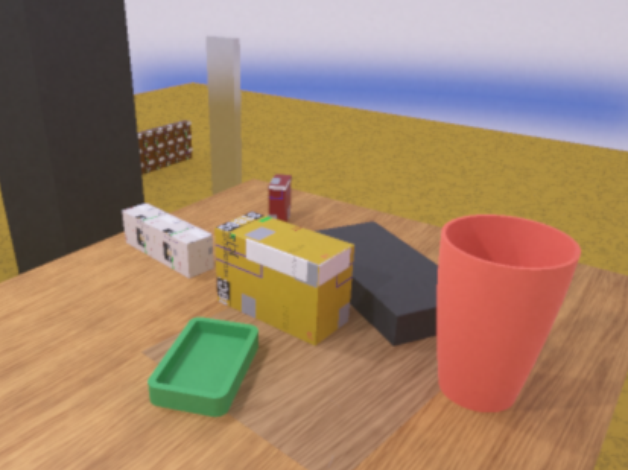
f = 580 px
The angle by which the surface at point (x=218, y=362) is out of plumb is 90°.
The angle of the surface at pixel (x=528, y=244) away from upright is 4°.
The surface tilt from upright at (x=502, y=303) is 5°.
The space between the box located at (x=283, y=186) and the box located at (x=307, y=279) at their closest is 16 cm.
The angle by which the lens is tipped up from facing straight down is 66°.
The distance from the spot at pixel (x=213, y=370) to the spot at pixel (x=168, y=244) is 22 cm.
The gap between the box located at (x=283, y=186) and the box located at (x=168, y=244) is 14 cm.
